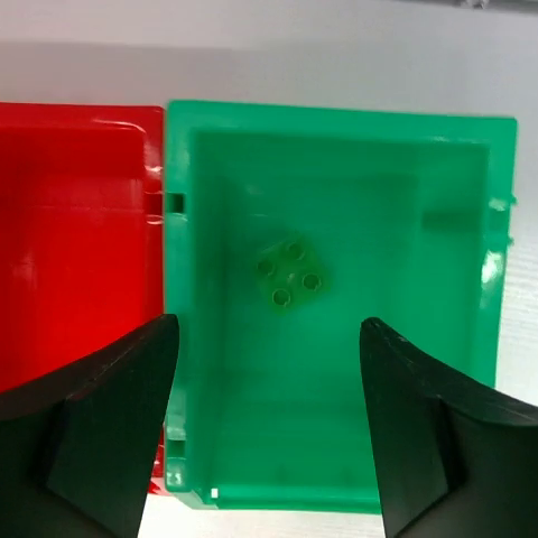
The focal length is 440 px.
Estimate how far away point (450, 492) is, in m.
0.07
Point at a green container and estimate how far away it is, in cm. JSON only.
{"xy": [391, 204], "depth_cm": 22.7}
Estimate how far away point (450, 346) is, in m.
0.18
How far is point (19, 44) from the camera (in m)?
0.23
